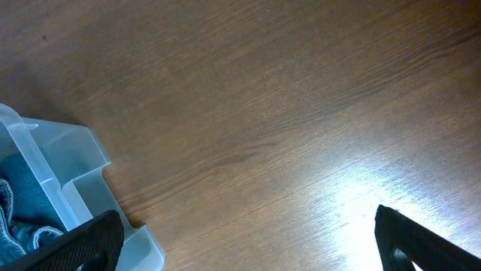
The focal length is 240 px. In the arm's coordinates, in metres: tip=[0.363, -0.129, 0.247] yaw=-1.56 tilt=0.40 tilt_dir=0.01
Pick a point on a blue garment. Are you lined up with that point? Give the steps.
Blue garment: pixel (24, 236)
Going straight down, the gripper lands at: (239, 154)
Error right in the picture ≈ -0.308 m
Error up in the picture ≈ -0.120 m
Picture right, in the arm's axes = (cos(yaw), sin(yaw)) = (cos(-1.56), sin(-1.56)) = (0.011, -1.000)
Picture up, in the arm's axes = (-sin(yaw), cos(yaw)) = (1.000, 0.011)
Move = error right × picture right + error up × picture up = -0.308 × (0.011, -1.000) + (-0.120) × (1.000, 0.011) = (-0.123, 0.307) m
Target = tip + move = (0.363, -0.129) + (-0.123, 0.307) = (0.240, 0.178) m
Distance to move = √((-0.123)² + 0.307²) = 0.331 m
Lined up (within 0.02 m)? 0.331 ≥ 0.02, so no
